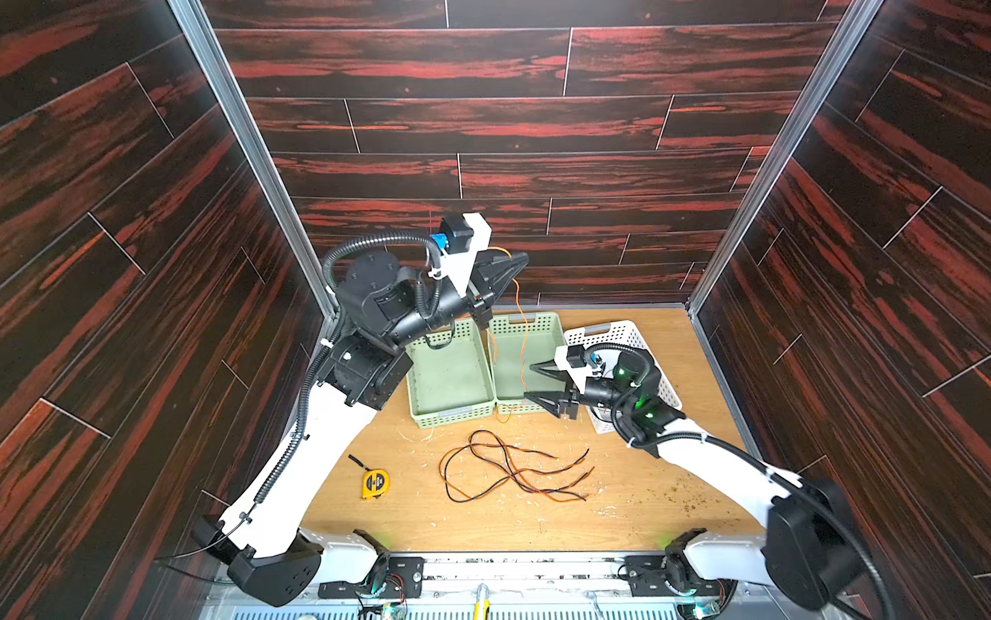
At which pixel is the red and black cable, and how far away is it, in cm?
(539, 491), 85.7 cm
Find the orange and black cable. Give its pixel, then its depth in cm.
(466, 473), 89.4 cm
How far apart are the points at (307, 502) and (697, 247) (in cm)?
112.0
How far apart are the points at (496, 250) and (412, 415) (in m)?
0.55
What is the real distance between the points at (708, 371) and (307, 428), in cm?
106.5
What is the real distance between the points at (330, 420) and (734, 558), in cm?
58.5
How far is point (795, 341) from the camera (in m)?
0.83
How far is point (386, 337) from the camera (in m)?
0.42
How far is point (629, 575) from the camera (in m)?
0.75
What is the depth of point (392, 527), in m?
0.82
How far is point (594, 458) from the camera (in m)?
0.91
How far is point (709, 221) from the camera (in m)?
1.02
